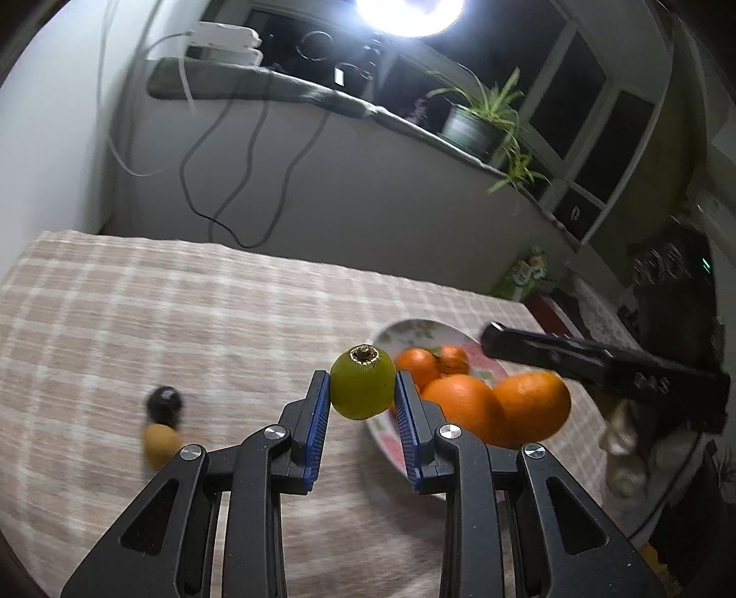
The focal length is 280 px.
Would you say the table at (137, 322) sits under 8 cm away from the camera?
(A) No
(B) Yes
A

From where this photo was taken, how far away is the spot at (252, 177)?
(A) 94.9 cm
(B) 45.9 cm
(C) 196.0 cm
B

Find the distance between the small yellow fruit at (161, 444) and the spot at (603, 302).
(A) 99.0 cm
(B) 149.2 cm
B

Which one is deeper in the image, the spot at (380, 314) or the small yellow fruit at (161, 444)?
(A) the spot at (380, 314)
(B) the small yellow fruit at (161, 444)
A

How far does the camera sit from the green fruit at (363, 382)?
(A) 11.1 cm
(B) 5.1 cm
A

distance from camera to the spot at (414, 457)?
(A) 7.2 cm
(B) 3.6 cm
A

